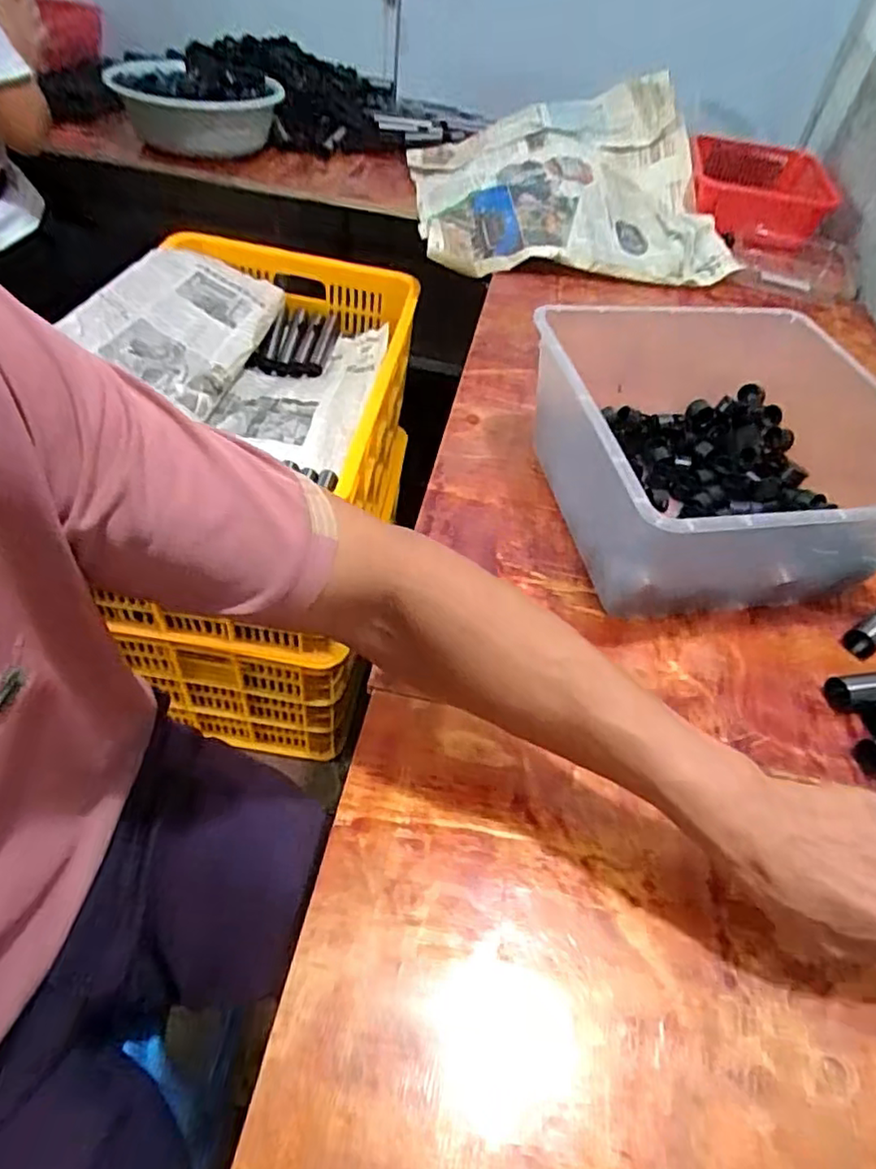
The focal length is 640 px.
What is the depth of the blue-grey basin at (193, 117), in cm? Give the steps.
Edges: (103, 82), (275, 116)
True size ≈ 31.6 cm
Apparent size = √((275 − 103)² + (116 − 82)²) = 175 px
Distance = focal length × true size ÷ apparent size = 640 × 31.6 ÷ 175 = 115.6 cm
